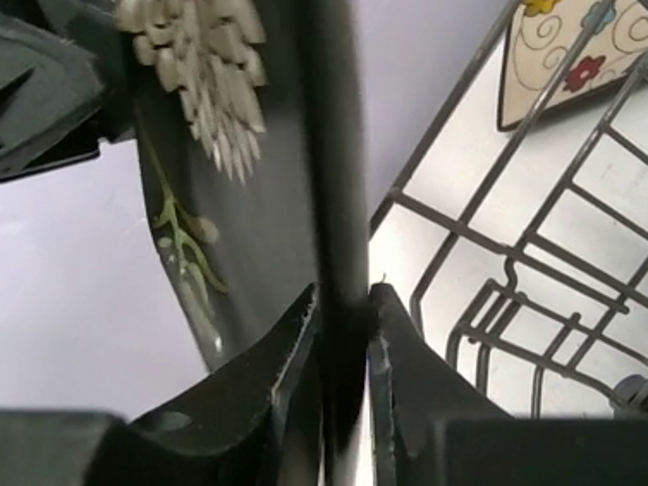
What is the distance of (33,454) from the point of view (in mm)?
34

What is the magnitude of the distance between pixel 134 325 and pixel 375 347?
66.3 cm

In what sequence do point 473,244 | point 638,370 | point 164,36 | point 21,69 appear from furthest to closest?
point 473,244
point 638,370
point 21,69
point 164,36

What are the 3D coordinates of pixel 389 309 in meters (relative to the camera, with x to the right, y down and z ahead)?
(0.012, 0.012, 0.124)

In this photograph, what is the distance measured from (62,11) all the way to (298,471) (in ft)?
0.868

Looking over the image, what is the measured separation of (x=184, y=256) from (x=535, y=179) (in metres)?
0.364

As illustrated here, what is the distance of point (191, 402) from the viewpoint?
0.084 m

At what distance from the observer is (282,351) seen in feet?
0.337

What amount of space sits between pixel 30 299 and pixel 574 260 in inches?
21.93

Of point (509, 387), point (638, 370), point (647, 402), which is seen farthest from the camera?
point (509, 387)

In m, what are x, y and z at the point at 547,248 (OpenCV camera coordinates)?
(0.103, 0.002, 0.304)

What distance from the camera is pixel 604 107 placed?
510 mm

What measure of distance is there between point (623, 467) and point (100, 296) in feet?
2.371

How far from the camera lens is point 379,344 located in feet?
0.354

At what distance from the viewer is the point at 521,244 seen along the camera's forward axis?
0.306 meters

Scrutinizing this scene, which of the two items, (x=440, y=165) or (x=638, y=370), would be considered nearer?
(x=638, y=370)

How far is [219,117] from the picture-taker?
203 millimetres

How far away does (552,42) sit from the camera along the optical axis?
57.9cm

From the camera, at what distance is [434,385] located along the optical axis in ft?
0.291

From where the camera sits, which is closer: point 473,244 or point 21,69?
point 21,69

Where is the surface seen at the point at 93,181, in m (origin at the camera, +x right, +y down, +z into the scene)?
(-0.218, -0.059, 0.659)

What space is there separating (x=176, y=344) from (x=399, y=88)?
371 mm
